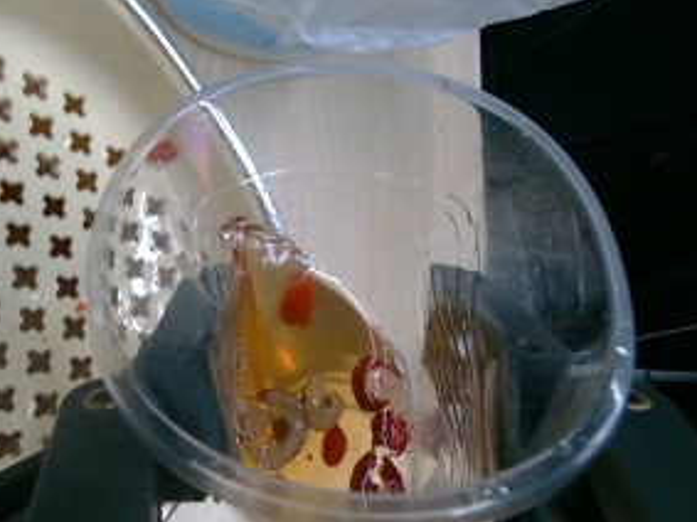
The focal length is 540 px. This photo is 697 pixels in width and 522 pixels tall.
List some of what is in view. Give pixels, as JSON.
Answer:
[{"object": "clear plastic cup", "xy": [355, 309]}]

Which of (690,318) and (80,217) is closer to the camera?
(80,217)

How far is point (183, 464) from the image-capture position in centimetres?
5.9

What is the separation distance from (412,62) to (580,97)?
1.284 m

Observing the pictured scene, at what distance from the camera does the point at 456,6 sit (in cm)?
26.4

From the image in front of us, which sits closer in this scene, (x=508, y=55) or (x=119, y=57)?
(x=119, y=57)

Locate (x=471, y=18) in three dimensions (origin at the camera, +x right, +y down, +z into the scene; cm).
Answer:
(6.2, -12.3, 28.2)

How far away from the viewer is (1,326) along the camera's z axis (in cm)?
12.4

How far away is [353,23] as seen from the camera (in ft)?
0.899

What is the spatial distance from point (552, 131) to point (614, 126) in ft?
0.546

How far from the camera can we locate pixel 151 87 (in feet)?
0.494

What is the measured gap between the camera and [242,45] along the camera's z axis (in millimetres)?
304

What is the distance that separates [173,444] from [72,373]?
0.310 ft

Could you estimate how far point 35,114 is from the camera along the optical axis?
0.451 ft

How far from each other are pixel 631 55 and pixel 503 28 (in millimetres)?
386

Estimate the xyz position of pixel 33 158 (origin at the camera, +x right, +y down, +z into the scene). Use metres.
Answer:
(-0.085, -0.028, 0.135)

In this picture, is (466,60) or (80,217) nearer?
(80,217)

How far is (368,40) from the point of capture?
0.288 metres
